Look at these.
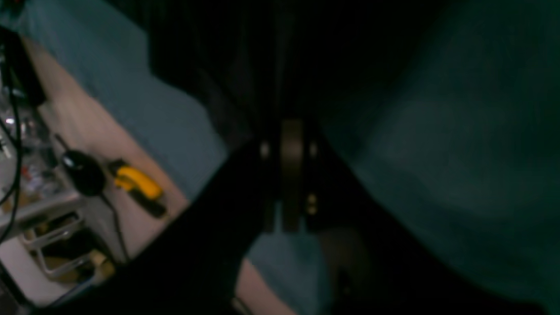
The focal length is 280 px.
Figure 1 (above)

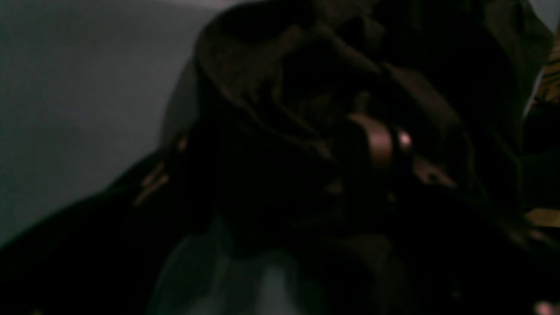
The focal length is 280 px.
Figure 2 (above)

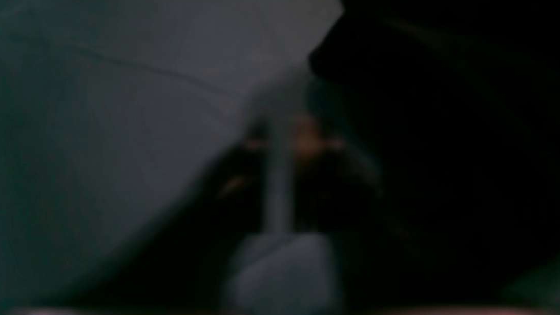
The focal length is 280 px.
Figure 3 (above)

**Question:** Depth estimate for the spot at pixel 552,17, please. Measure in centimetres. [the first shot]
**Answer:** 6.6 centimeters

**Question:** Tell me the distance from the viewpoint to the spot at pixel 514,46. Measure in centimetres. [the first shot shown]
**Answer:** 7.3 centimeters

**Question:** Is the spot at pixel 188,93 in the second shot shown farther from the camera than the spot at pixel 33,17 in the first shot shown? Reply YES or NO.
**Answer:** NO

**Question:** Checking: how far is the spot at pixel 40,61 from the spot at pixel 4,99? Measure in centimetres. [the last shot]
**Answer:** 3.9 centimeters

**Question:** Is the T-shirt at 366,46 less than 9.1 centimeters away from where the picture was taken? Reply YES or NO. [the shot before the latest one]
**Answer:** NO

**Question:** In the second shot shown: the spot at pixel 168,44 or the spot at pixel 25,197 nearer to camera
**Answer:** the spot at pixel 25,197

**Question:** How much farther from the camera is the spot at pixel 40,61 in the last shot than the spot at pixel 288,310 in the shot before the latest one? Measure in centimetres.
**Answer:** 6.4 centimeters

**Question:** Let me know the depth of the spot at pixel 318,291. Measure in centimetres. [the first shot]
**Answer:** 19.2 centimeters

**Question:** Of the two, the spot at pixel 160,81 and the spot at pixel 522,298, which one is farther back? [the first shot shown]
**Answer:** the spot at pixel 160,81

